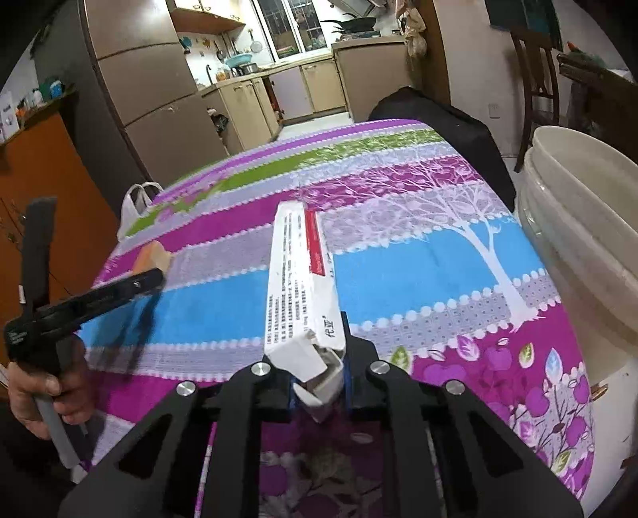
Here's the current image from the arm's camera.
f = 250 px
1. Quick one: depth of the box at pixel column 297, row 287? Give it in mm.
108
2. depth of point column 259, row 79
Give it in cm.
197.0
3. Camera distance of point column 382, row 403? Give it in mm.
68
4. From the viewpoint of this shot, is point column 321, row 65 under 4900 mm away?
Yes.
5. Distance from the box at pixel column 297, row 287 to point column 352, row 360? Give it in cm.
4.0
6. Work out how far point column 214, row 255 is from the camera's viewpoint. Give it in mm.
228
